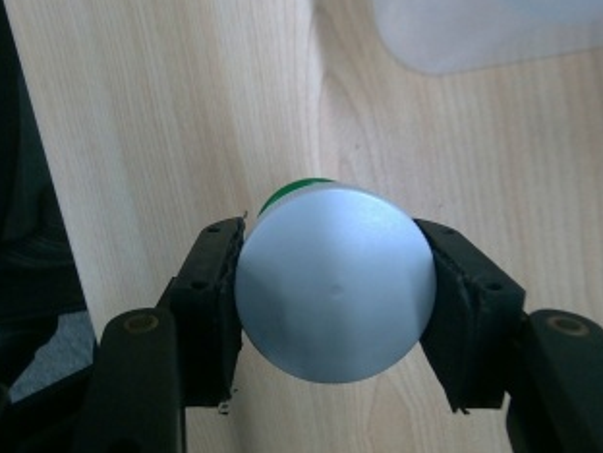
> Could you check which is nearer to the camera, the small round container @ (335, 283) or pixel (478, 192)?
small round container @ (335, 283)
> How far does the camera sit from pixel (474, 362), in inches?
2.9
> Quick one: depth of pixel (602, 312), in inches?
8.5
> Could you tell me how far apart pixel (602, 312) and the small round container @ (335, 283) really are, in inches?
7.9
